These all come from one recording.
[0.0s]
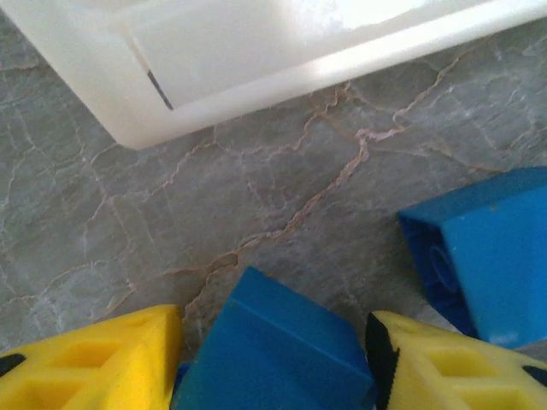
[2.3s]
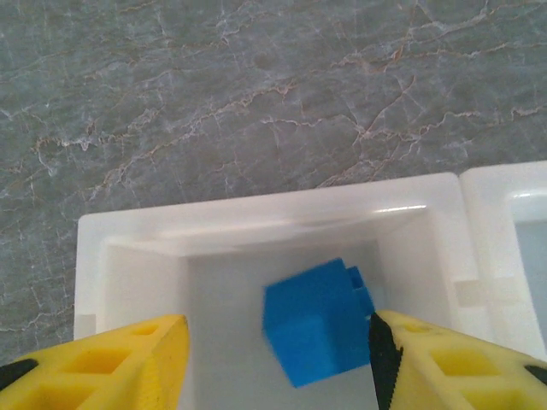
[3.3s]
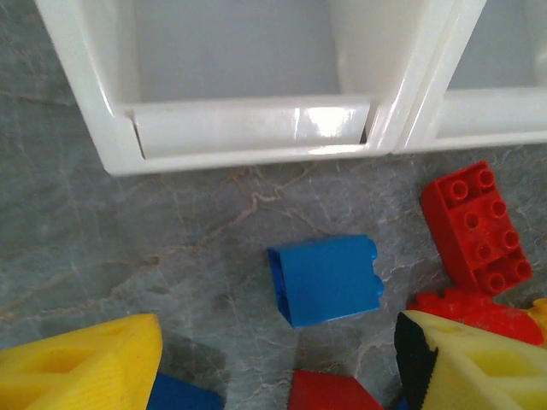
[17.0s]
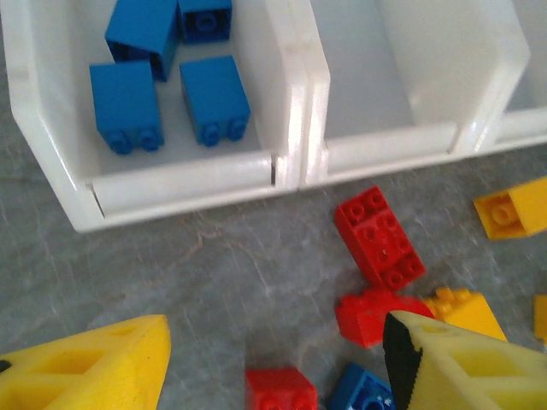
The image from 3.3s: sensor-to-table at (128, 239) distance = 16 centimetres
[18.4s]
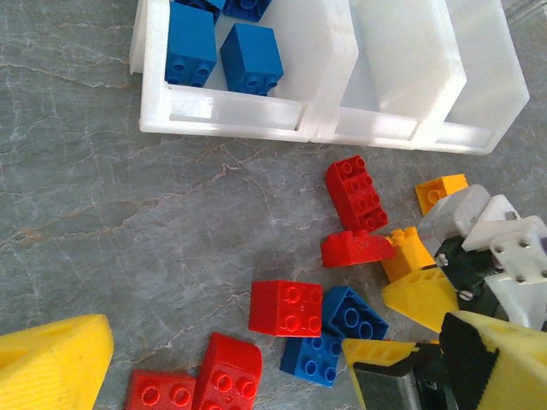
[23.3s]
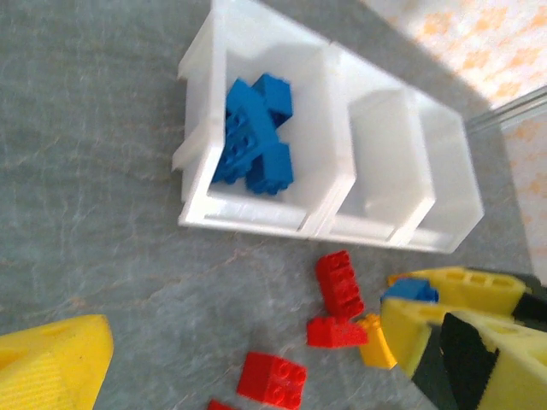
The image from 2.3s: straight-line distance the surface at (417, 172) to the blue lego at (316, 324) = 11 centimetres
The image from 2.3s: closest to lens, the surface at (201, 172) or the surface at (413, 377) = The surface at (413, 377)
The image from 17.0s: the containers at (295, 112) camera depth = 16 centimetres
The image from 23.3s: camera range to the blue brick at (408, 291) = 20 centimetres
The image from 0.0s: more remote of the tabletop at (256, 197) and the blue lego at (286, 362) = The tabletop
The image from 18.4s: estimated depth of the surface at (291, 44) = 25 centimetres
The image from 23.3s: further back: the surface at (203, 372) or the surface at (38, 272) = The surface at (203, 372)
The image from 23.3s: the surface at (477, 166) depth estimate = 63 centimetres
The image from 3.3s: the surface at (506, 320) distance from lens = 15 centimetres
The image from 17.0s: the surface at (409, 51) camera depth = 24 centimetres
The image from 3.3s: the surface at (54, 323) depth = 15 centimetres
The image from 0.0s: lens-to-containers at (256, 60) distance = 7 centimetres
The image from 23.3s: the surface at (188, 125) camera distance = 28 centimetres
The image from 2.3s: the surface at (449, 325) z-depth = 9 centimetres
